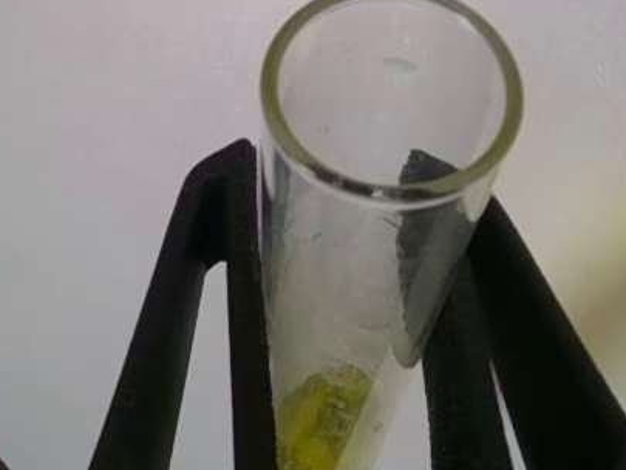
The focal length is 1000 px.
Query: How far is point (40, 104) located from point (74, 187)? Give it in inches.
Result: 1.1 inches.
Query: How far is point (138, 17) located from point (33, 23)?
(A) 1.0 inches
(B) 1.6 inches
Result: B
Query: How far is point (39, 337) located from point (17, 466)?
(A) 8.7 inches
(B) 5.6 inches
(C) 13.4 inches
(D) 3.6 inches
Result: D
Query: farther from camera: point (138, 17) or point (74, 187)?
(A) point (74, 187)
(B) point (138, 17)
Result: A
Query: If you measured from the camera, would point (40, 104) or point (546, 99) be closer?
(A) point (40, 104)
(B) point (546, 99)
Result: B
